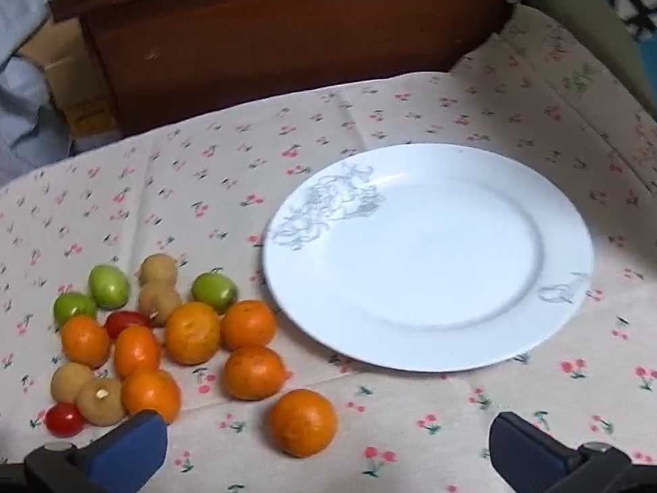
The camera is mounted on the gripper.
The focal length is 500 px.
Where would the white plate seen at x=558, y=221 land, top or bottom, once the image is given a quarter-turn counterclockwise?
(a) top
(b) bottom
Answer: a
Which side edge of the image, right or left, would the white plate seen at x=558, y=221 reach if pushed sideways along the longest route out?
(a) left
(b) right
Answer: a
